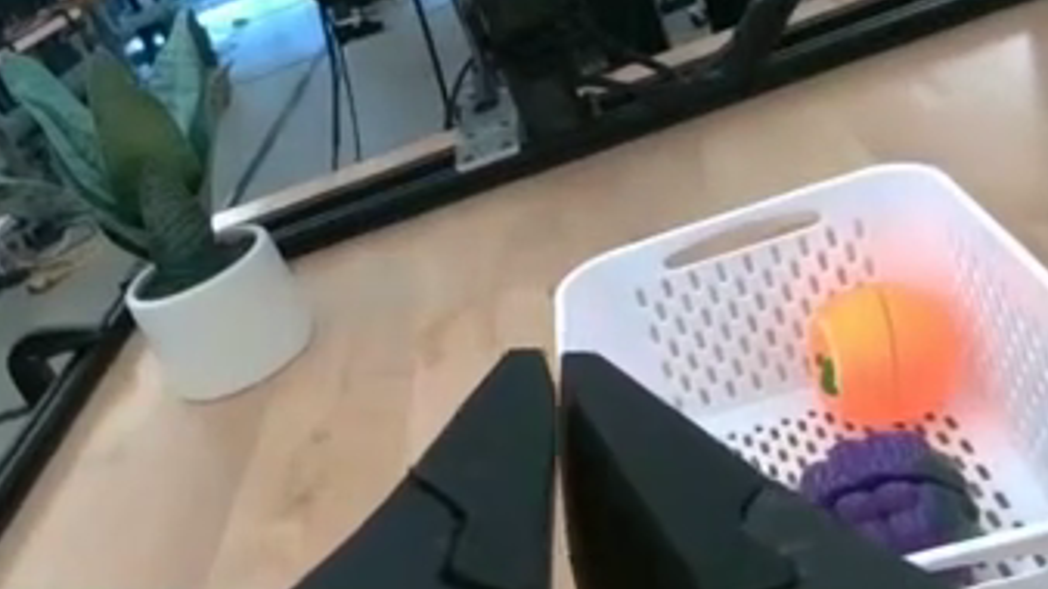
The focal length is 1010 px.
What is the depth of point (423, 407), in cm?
52.1
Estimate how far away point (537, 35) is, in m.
0.731
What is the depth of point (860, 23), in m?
0.716
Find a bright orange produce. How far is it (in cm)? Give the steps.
Pixel: (888, 342)
Endpoints: (807, 358), (965, 358)
Span in pixels = 965 - 807 = 158 px
Actual span: about 5.5 cm
Depth = focal length * actual span / span in pixels = 1010 * 5.5 / 158 = 35.2 cm
